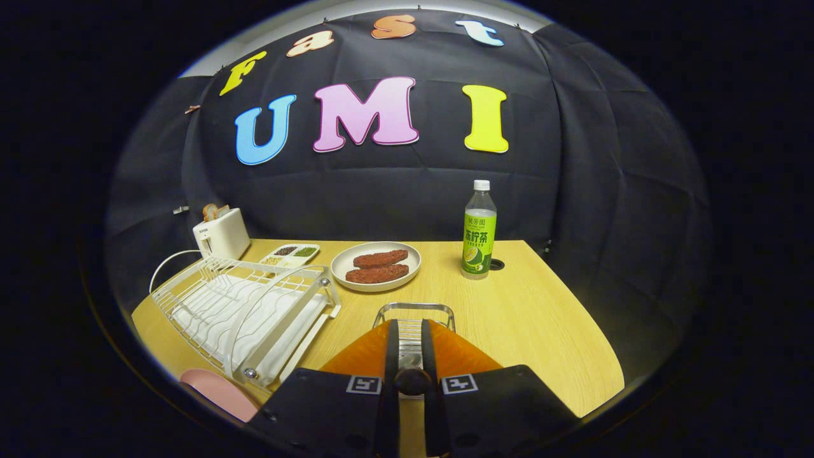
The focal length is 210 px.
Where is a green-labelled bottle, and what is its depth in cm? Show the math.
Location: (478, 235)
Edges: (463, 228), (495, 230)
Size in the image = sqrt((495 - 463)^2 + (230 - 228)^2) = 32 px
Actual size: about 6.0 cm
Distance from the camera = focal length * actual size / size in the image = 210 * 6.0 / 32 = 39.4 cm
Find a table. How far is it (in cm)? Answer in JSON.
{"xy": [540, 318], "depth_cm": 26.3}
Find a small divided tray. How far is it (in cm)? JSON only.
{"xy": [289, 254], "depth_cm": 52.1}
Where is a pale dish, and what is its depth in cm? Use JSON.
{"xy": [340, 264], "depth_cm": 46.3}
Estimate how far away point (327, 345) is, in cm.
24.1
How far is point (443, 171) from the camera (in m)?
0.62
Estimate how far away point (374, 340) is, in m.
0.11
